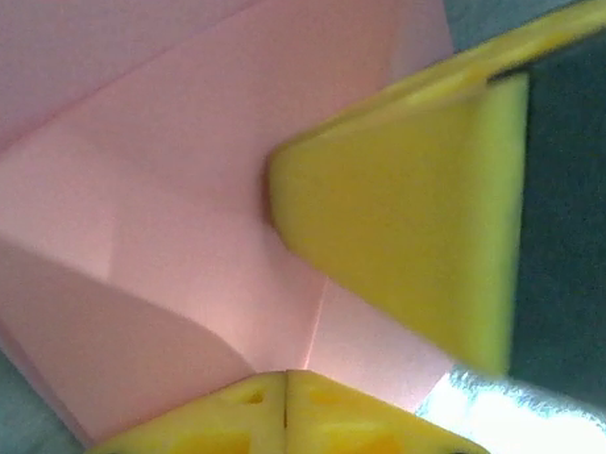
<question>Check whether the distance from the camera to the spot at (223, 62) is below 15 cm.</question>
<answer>yes</answer>
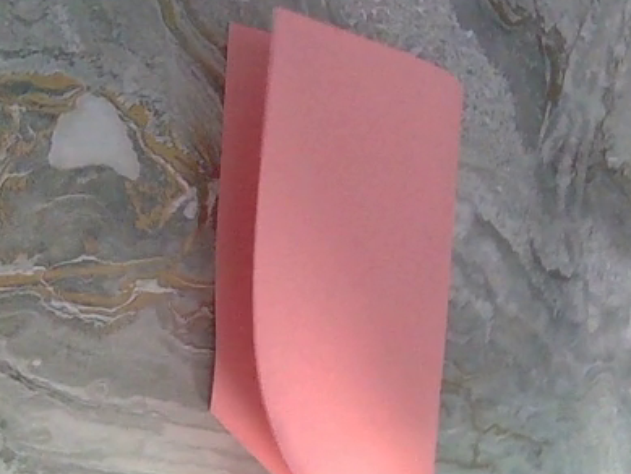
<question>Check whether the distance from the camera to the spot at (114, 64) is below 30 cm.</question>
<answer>yes</answer>
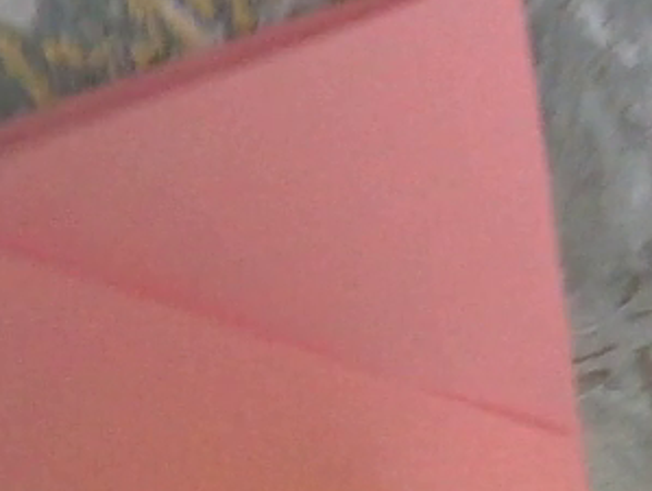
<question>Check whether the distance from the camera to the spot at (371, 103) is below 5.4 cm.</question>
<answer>no</answer>
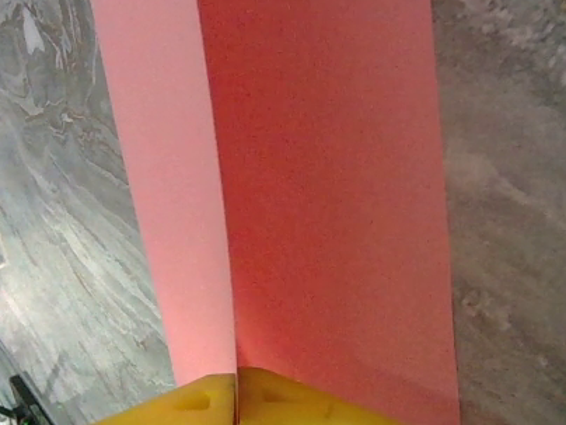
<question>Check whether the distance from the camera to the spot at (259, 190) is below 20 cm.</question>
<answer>yes</answer>
